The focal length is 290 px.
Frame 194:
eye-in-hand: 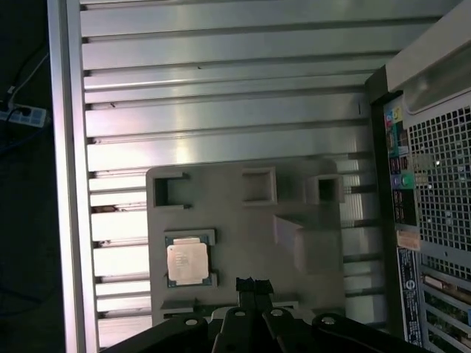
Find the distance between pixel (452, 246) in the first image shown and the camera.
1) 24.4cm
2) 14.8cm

1) 24.4cm

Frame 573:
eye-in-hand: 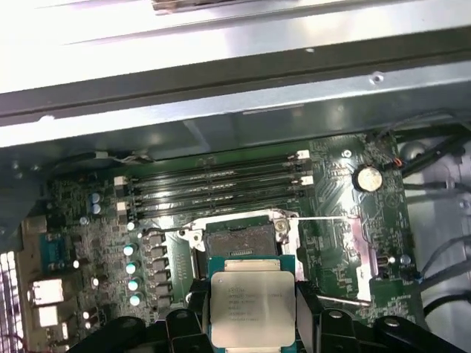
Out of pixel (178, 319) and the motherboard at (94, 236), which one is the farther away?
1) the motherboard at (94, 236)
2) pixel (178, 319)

1) the motherboard at (94, 236)

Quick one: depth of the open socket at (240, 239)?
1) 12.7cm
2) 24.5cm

2) 24.5cm

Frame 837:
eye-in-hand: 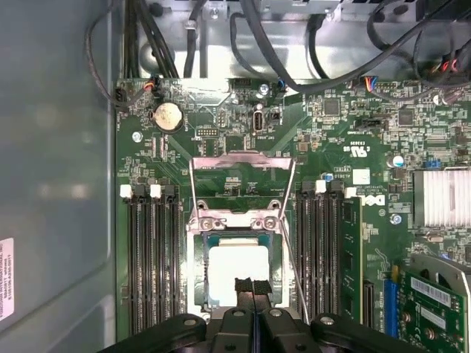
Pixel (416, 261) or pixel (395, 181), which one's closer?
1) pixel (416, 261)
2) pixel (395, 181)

1) pixel (416, 261)

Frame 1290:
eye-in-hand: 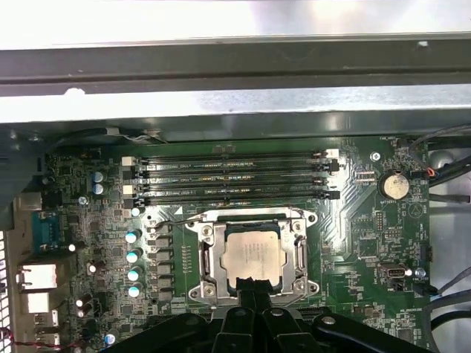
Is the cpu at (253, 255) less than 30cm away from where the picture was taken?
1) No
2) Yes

2) Yes

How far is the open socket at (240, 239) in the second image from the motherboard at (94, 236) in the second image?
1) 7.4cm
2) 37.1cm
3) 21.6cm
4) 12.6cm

4) 12.6cm

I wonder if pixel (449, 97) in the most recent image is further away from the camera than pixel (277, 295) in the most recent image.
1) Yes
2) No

2) No

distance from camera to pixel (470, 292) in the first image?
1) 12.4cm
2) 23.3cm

2) 23.3cm

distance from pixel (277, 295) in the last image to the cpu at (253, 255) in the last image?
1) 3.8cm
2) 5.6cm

1) 3.8cm

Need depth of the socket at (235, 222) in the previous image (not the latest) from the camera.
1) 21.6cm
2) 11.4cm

1) 21.6cm

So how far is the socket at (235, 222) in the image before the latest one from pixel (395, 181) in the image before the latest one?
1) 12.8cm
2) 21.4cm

1) 12.8cm

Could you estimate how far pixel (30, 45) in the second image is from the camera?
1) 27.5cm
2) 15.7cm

1) 27.5cm

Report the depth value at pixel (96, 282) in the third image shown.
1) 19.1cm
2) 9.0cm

1) 19.1cm

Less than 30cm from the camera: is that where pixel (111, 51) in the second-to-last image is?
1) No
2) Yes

2) Yes

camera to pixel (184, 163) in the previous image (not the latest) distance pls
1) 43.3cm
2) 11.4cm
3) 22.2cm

3) 22.2cm

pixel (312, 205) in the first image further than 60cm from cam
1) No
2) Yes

1) No

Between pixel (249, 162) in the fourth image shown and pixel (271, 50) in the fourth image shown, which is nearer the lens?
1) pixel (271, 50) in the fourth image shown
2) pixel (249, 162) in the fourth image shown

1) pixel (271, 50) in the fourth image shown

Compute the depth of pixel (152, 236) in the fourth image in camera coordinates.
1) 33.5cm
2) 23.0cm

2) 23.0cm

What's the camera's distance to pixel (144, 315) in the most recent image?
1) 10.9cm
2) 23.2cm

2) 23.2cm

